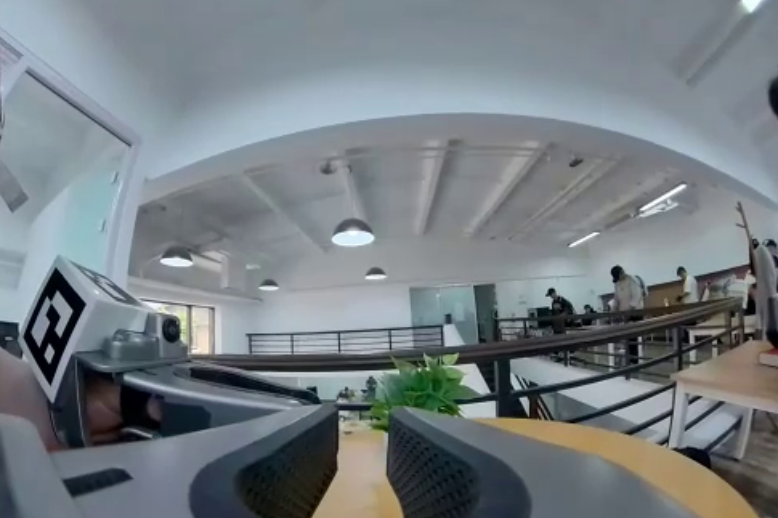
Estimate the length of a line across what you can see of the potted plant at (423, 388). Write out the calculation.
Actual span ≈ 20.4 cm
Endpoints: (375, 398), (460, 381)
Apparent span = sqrt((460 - 375)^2 + (398 - 381)^2) = 87 px
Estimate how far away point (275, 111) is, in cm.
119.9
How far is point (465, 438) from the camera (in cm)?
7.5
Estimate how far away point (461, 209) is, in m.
4.827
